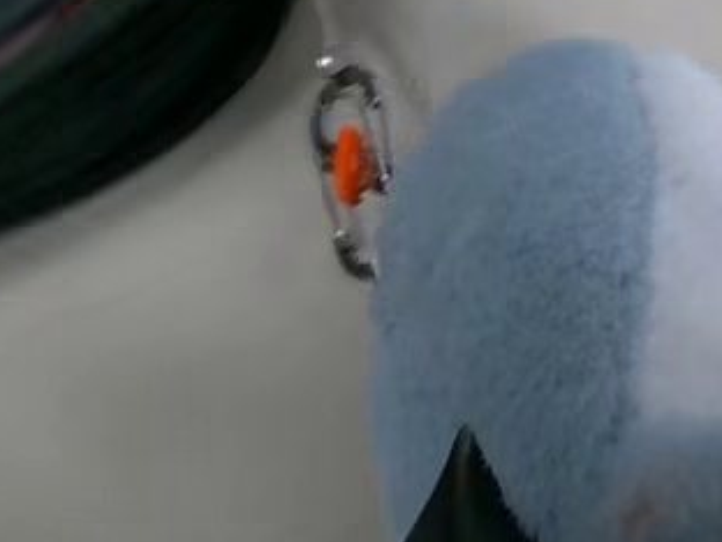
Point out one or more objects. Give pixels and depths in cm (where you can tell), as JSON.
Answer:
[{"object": "small metal clip", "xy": [345, 167]}, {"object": "blue-grey plush charm", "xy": [577, 290], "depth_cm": 7.9}]

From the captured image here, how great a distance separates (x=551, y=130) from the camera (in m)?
0.097

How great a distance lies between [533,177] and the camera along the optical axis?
0.093 meters

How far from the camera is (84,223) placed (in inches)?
6.00

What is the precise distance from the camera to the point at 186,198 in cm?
15.3

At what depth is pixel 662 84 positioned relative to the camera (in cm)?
9.9

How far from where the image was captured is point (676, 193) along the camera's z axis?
0.086 m

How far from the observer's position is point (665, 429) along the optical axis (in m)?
0.065

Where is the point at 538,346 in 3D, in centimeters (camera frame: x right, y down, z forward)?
(1.5, 0.7, 7.9)

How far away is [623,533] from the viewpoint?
2.42 inches

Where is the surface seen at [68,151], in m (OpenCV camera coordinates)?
(-0.046, -0.019, 0.156)

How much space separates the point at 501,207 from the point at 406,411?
0.078 ft

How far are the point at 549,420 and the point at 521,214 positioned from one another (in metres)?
0.025

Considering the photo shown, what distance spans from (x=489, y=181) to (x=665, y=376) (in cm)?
3.4
